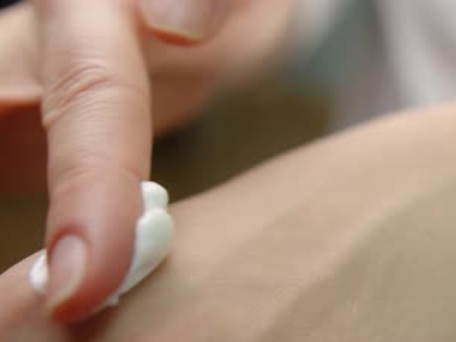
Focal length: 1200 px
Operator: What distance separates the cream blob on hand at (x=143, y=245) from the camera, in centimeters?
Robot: It's about 17.5 centimeters away.
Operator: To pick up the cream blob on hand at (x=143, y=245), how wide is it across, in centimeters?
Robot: About 1.3 centimeters across.
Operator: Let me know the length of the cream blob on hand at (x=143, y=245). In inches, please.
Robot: I'd put the cream blob on hand at (x=143, y=245) at 0.9 inches.
